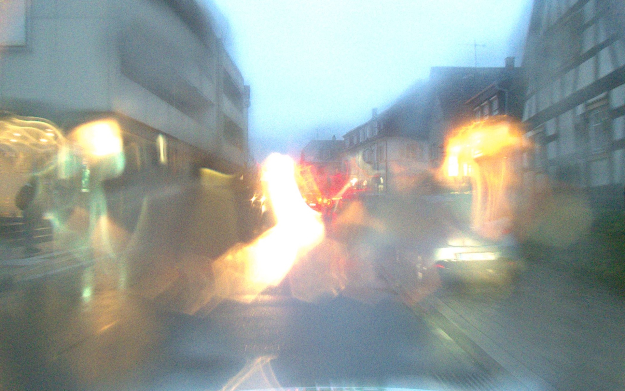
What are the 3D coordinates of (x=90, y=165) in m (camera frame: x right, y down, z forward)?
(-8.64, -0.99, 20.02)

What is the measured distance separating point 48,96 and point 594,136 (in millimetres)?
16619

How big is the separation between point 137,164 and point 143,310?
1770 centimetres

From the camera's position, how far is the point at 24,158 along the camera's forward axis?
681 inches

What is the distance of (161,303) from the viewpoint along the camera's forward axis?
7.28m

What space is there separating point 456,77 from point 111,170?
26.3 meters

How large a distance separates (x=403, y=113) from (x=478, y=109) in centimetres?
2976

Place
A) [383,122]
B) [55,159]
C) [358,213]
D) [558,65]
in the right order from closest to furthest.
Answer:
[558,65], [55,159], [358,213], [383,122]

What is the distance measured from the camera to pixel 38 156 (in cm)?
1773

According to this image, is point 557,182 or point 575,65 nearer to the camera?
point 575,65

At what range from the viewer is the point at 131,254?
1448cm

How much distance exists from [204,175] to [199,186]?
2981mm

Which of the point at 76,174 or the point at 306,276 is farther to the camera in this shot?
the point at 76,174

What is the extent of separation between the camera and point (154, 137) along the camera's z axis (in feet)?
70.8

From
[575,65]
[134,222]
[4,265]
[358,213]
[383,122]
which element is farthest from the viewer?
[383,122]

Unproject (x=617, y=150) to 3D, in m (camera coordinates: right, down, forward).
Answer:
(6.67, -0.89, 11.68)

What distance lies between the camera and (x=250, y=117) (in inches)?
2022

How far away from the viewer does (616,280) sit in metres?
8.16

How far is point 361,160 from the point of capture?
6823cm

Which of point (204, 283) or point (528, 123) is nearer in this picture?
point (204, 283)

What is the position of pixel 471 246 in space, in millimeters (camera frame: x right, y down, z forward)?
(2458, 827, 8379)

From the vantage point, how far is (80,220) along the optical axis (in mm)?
18505

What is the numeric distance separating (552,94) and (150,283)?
495 inches
